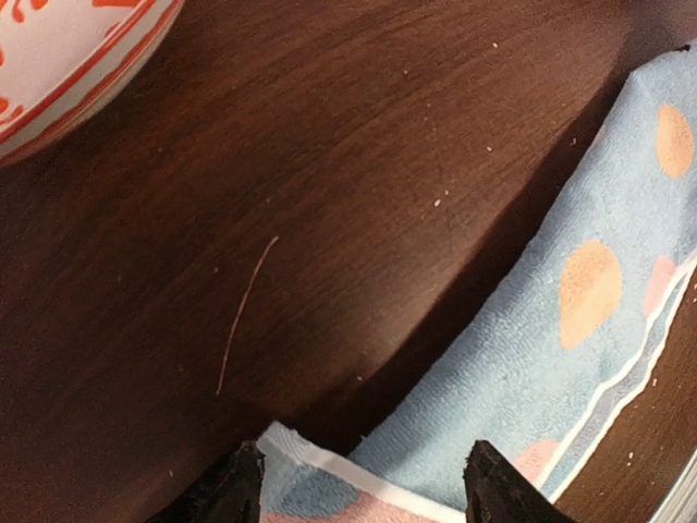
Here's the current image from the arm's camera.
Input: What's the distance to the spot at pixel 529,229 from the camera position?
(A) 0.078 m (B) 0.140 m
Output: (B)
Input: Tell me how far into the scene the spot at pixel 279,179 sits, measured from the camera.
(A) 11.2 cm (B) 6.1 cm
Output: (A)
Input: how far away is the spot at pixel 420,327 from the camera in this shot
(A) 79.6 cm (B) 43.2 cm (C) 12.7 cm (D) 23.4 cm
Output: (C)
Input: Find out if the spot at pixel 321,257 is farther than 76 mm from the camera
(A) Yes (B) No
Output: (A)
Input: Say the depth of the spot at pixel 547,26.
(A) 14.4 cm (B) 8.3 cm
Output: (A)
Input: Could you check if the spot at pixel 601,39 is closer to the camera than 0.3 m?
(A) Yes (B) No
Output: (A)
